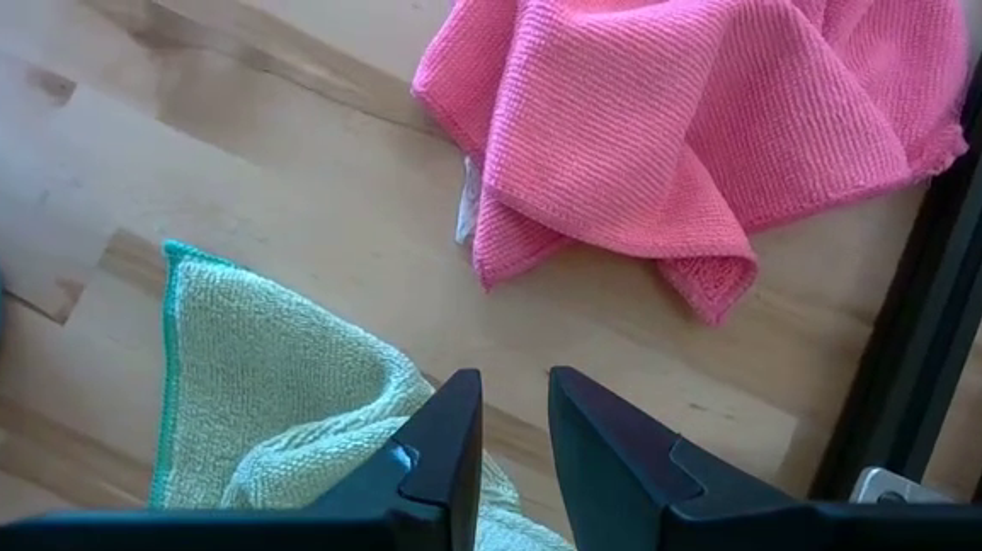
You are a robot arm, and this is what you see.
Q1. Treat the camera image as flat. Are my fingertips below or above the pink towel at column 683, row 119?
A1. below

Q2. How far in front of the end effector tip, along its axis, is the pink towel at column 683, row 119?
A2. 9.1 cm

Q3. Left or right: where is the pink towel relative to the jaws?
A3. right

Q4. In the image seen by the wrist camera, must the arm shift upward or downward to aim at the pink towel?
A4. up

